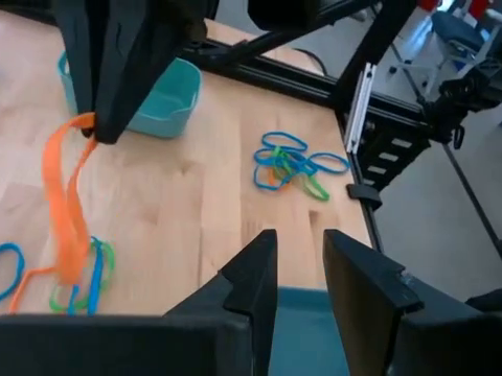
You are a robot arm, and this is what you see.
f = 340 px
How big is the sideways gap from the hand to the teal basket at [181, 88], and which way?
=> Left 13 centimetres.
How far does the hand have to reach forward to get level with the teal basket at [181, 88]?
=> Approx. 39 centimetres.
